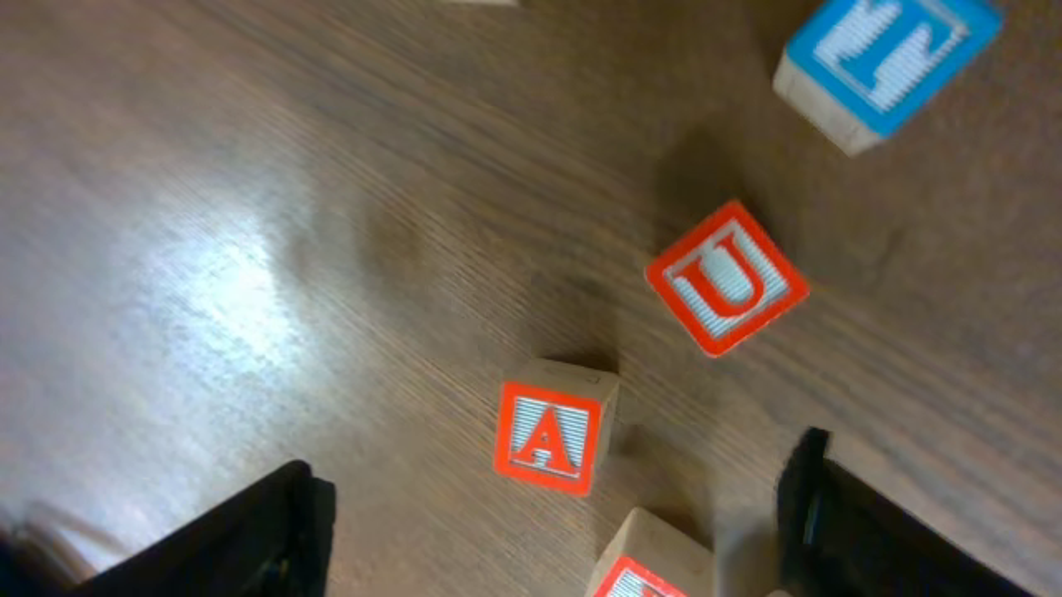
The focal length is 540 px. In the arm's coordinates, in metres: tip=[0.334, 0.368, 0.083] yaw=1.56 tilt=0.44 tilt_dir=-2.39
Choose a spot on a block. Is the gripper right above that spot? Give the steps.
Block: pixel (727, 282)
Spot straight below the gripper: (596, 394)
Gap right in the image ≈ 0.034 m
Gap up in the image ≈ 0.033 m
Image right, in the arm's axes = (cos(yaw), sin(yaw)) = (cos(1.56), sin(1.56)) = (0.011, 1.000)
Image up, in the arm's axes = (-sin(yaw), cos(yaw)) = (-1.000, 0.011)
Move = gap right * image right + gap up * image up = 0.034 * (0.011, 1.000) + 0.033 * (-1.000, 0.011) = (-0.033, 0.034) m
New position = tip + move = (0.334, 0.368) + (-0.033, 0.034) = (0.301, 0.402) m
Distance to move = sqrt((-0.033)^2 + 0.034^2) = 0.047 m
Lined up (within 0.02 m)? 0.047 >= 0.02, so no
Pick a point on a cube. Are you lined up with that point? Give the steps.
Cube: pixel (880, 50)
Spot straight below the gripper: (596, 394)
Gap right in the image ≈ 0.063 m
Gap up in the image ≈ 0.087 m
Image right, in the arm's axes = (cos(yaw), sin(yaw)) = (cos(1.56), sin(1.56)) = (0.011, 1.000)
Image up, in the arm's axes = (-sin(yaw), cos(yaw)) = (-1.000, 0.011)
Move = gap right * image right + gap up * image up = 0.063 * (0.011, 1.000) + 0.087 * (-1.000, 0.011) = (-0.086, 0.064) m
New position = tip + move = (0.334, 0.368) + (-0.086, 0.064) = (0.248, 0.432) m
Distance to move = sqrt((-0.086)^2 + 0.064^2) = 0.107 m
Lined up (within 0.02 m)? 0.107 >= 0.02, so no
